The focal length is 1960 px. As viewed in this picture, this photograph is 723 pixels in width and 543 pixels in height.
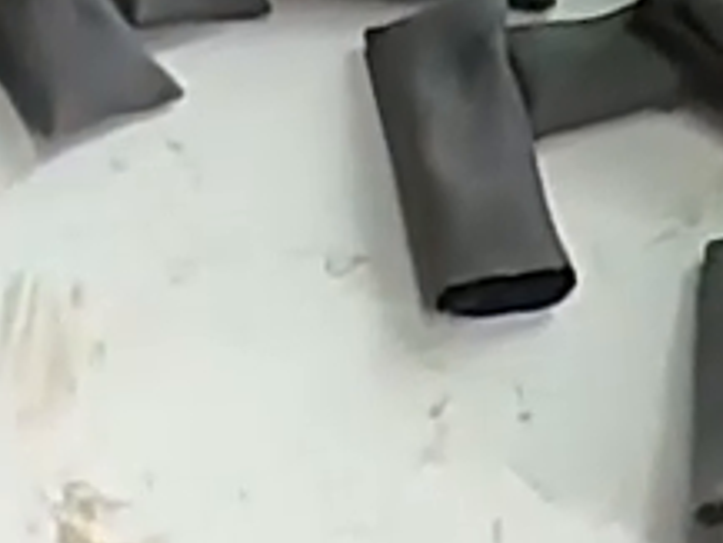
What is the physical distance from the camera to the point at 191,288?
51.3 centimetres

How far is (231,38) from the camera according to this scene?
0.57 m

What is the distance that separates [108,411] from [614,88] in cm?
17.7

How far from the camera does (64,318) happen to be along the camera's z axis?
504mm

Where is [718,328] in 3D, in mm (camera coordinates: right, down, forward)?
(92, 15, 507)

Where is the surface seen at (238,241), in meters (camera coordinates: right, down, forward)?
(-0.033, -0.008, 0.524)

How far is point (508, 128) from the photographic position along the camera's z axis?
54.1 cm

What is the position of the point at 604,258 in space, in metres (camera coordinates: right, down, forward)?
(0.065, -0.004, 0.526)

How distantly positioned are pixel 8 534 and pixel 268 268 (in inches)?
4.07

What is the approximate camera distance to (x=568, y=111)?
1.845 ft

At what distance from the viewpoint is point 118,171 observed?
53.7 centimetres

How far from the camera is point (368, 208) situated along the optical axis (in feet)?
1.75

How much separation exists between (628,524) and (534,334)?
60 millimetres

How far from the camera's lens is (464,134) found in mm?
534

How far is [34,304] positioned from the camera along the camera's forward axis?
0.51 metres
